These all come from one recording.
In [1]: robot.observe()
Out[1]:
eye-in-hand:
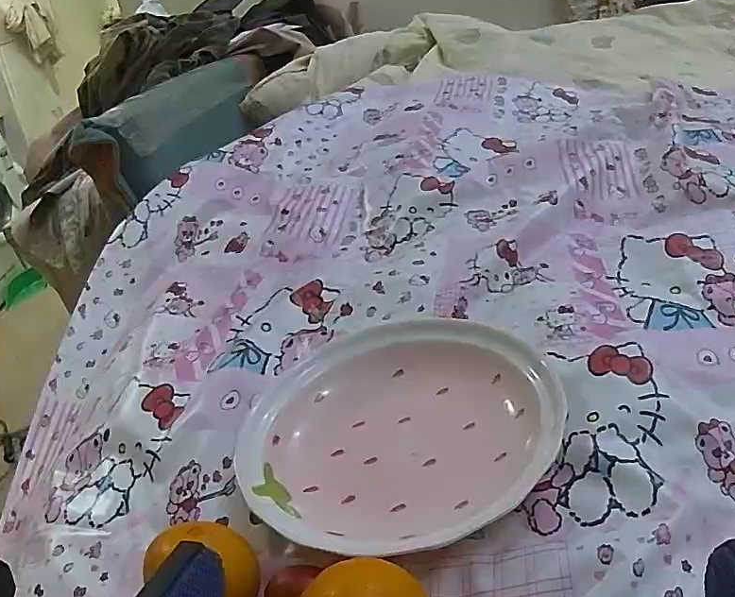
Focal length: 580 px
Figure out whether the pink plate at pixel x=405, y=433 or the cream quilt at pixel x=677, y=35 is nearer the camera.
Pretty sure it's the pink plate.
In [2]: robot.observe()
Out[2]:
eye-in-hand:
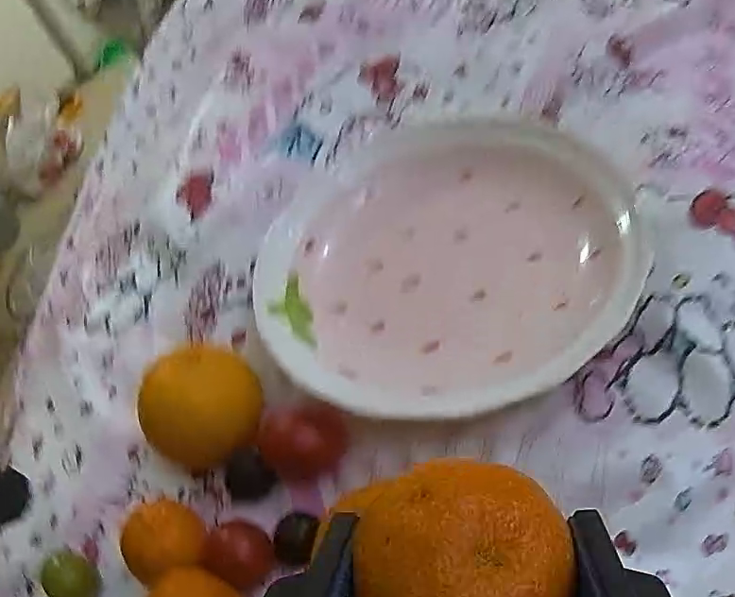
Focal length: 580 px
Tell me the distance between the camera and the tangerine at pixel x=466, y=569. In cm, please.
I'd say 8.5 centimetres.
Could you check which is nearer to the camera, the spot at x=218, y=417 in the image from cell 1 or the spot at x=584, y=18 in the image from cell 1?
Closer: the spot at x=218, y=417 in the image from cell 1
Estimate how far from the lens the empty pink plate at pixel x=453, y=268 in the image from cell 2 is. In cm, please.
The camera is 30.5 centimetres from the empty pink plate at pixel x=453, y=268 in the image from cell 2.
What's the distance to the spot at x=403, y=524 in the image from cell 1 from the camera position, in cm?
Around 29.2 centimetres.
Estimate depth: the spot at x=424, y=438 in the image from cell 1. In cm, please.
35.1 centimetres or so.
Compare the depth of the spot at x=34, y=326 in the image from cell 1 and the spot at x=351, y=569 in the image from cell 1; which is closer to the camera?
The spot at x=351, y=569 in the image from cell 1 sits closer.
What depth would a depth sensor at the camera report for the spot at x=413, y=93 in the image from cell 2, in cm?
The camera is 39.4 centimetres from the spot at x=413, y=93 in the image from cell 2.
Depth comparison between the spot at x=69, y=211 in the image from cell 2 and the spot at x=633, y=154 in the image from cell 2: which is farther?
The spot at x=69, y=211 in the image from cell 2, by depth.
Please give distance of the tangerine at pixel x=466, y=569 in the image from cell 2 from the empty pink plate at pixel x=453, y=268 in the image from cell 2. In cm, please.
Roughly 22.9 centimetres.
